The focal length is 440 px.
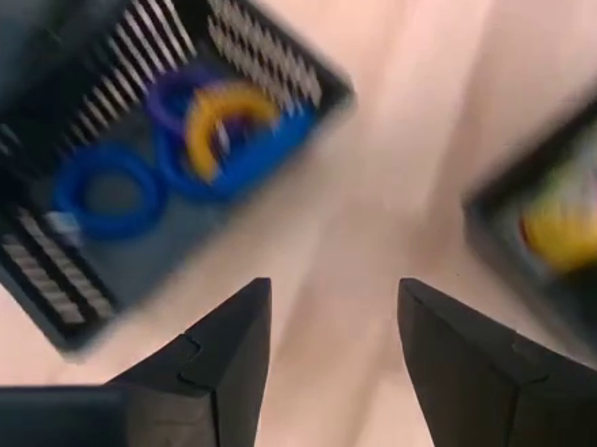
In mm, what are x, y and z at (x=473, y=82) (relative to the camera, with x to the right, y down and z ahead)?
(98, -79, 244)

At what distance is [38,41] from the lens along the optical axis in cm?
19.7

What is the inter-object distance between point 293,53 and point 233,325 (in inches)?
5.91

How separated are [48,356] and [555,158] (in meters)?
0.253

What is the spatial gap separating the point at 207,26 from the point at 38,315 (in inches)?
6.35

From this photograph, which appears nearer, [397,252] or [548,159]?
[548,159]

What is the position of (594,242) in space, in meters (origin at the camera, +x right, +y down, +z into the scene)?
(0.104, 0.007, 0.152)

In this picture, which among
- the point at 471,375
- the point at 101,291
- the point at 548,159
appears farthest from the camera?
the point at 101,291

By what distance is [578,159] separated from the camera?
0.512ft

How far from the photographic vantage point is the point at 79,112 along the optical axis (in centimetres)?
22.0

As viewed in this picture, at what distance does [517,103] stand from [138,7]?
0.203 meters

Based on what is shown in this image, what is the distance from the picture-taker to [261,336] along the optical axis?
8.8cm

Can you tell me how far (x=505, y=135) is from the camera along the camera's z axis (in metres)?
0.237

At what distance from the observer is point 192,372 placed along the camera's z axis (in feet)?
0.201

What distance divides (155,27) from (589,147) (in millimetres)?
198

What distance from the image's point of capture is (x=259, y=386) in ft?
0.289

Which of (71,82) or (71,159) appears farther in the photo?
(71,159)

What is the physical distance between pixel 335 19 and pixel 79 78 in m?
0.143

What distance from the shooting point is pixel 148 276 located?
0.721 ft

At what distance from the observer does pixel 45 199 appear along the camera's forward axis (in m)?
0.227

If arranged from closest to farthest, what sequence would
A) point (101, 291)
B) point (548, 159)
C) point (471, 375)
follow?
point (471, 375)
point (548, 159)
point (101, 291)

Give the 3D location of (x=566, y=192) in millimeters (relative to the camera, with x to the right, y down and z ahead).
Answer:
(99, -12, 162)
